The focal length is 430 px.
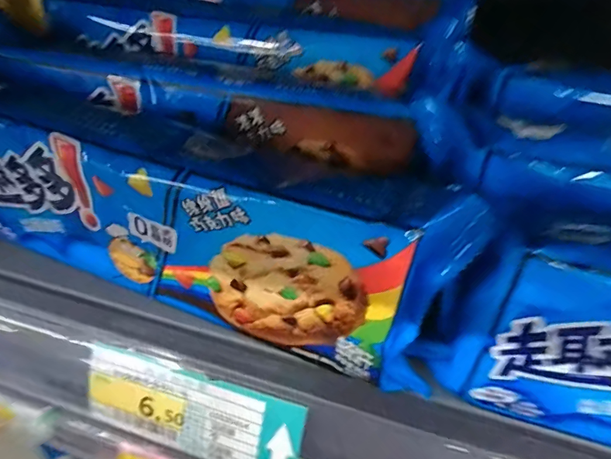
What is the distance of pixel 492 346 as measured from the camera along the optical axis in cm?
13.2

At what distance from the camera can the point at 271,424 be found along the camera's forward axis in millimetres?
165

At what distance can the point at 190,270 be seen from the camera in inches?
6.30

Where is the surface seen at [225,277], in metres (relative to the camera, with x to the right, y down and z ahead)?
(-0.029, 0.017, 0.156)

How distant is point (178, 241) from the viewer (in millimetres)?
155

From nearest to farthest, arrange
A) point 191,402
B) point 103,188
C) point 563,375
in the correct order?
point 563,375
point 103,188
point 191,402

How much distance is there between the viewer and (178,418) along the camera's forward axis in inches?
6.95

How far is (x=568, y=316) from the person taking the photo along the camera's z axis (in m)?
0.119

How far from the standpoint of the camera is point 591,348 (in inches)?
4.82

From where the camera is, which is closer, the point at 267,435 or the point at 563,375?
the point at 563,375

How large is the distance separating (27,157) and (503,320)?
6.93 inches

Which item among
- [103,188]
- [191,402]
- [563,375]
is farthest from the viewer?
[191,402]

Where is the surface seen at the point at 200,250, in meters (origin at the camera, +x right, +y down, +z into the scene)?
(-0.037, 0.008, 0.152)

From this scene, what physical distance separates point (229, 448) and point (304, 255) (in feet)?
0.309

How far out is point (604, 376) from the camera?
0.420 feet

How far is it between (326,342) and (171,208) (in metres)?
0.071

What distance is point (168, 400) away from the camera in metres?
0.176

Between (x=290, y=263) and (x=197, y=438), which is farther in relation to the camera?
(x=197, y=438)

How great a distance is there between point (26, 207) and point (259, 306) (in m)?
0.114

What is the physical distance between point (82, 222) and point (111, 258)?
0.019 meters

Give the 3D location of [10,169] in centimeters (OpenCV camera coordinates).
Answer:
(-12.1, -2.4, 17.3)

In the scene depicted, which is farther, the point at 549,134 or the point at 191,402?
the point at 191,402

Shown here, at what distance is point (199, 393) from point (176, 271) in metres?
0.051
